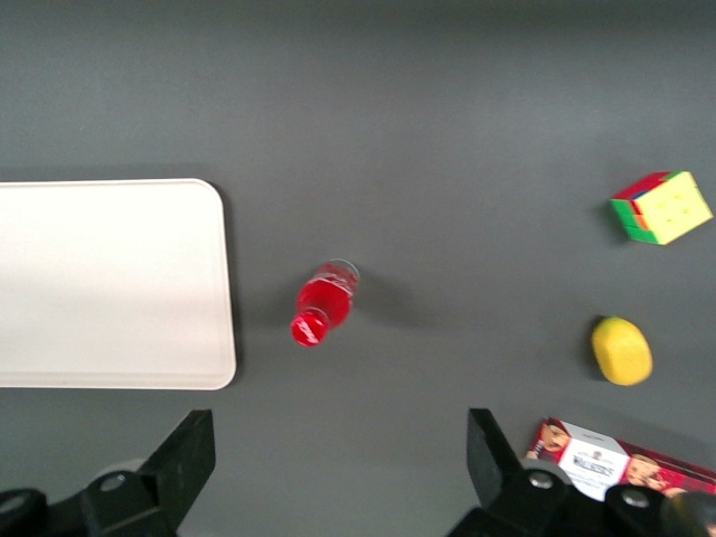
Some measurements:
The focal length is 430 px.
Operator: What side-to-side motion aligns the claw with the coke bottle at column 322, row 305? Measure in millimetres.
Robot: The horizontal offset in the image from the tool tip to the coke bottle at column 322, row 305 is 27 mm left.
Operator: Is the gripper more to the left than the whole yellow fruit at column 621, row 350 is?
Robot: Yes
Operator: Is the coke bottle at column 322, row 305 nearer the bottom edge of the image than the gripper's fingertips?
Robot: No.
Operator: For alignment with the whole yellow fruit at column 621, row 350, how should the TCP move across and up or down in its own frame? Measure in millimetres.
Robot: The sideways and vertical offset from the gripper's axis to the whole yellow fruit at column 621, row 350 is 299 mm right and 80 mm down.
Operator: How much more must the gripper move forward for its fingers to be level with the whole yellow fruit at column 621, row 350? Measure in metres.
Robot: For the fingertips to be even with the whole yellow fruit at column 621, row 350, the arm must advance 0.321 m.
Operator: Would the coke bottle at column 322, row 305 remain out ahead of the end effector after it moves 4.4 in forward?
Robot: Yes
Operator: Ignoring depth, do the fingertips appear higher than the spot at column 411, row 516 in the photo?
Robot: Yes.
